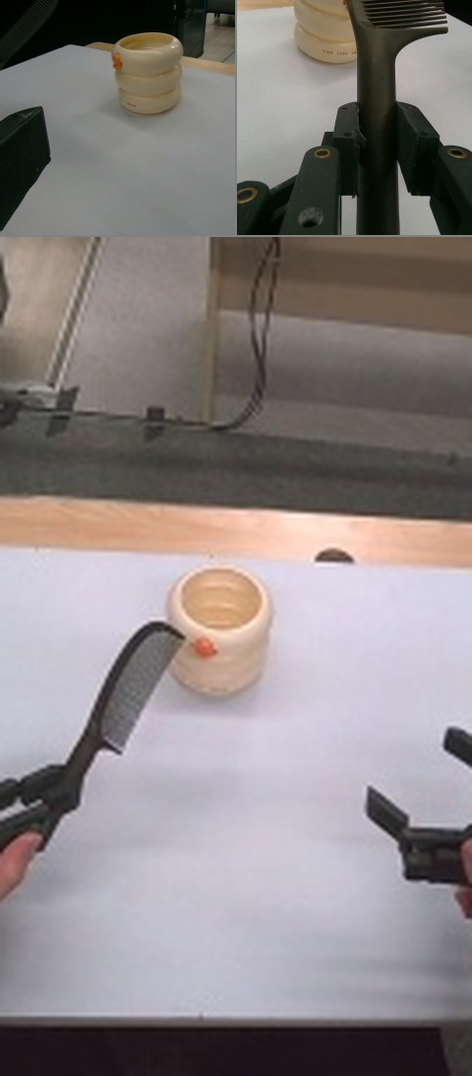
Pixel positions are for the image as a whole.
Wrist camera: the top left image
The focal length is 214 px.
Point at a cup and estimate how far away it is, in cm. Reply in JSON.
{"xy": [148, 72], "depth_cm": 28.2}
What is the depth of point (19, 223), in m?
0.203
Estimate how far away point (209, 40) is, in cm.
274.2
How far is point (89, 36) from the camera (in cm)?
148.6
